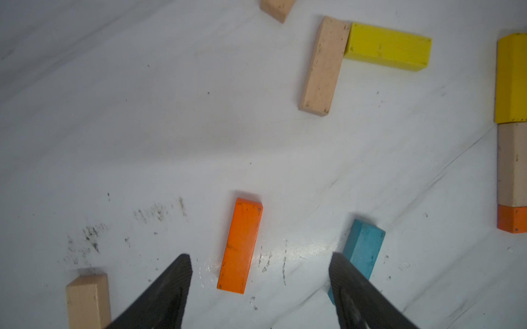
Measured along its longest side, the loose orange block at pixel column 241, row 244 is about 91 mm.
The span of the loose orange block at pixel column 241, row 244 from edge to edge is 29 mm.
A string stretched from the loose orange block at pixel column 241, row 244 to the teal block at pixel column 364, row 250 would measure 130 mm.
